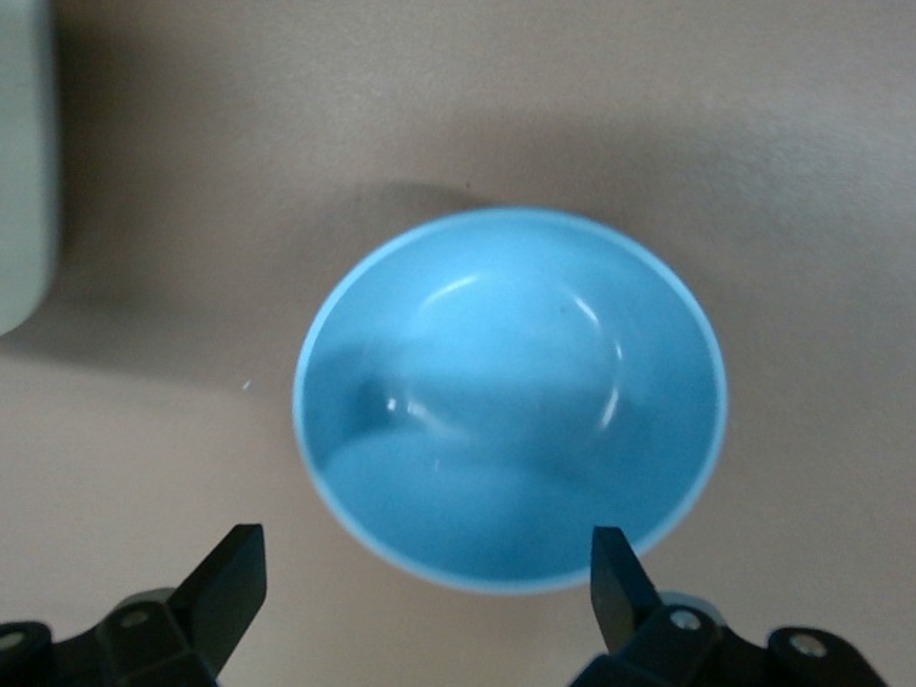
blue bowl in frame - yes
